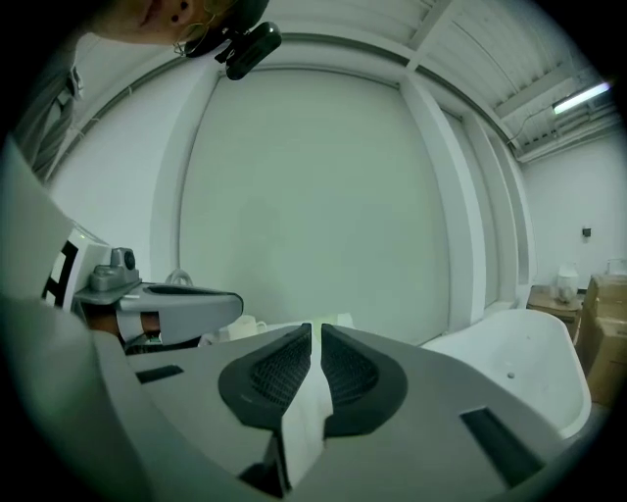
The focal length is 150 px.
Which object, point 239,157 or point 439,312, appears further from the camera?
point 439,312

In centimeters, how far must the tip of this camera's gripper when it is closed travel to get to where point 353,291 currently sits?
63.7

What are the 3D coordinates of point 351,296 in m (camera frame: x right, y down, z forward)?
(0.179, 0.225, 0.692)

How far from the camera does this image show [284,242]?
25.84 inches

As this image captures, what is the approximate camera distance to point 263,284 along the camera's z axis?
632 mm

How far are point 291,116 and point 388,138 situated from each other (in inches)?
25.09

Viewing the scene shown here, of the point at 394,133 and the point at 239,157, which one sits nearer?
the point at 239,157

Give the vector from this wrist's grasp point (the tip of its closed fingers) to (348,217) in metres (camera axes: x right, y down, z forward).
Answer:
(0.173, -0.218, 0.604)

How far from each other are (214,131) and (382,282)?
1.283 meters

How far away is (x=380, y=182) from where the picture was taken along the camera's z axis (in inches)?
29.59

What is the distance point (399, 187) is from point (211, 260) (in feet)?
3.536

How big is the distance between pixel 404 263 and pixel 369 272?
226 millimetres

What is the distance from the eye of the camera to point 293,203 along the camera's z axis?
0.672 meters

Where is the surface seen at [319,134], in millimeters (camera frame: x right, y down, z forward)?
(30, -657, 715)

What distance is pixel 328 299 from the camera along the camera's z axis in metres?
0.673

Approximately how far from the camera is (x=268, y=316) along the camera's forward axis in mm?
626

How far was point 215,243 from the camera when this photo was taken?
609 mm

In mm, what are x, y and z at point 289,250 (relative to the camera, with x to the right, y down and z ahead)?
(-113, 0, 658)

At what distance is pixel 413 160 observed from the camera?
2.641 ft

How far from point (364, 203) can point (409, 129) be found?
0.820 m

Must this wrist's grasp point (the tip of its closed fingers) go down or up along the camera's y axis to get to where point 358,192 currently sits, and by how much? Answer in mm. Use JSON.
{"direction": "up", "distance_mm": 355}

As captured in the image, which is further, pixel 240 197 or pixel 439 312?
pixel 439 312

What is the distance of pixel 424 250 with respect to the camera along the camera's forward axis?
0.776 m

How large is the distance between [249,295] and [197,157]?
80.0 centimetres

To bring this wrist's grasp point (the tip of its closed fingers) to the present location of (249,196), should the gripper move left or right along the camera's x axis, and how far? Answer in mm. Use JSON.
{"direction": "left", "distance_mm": 301}
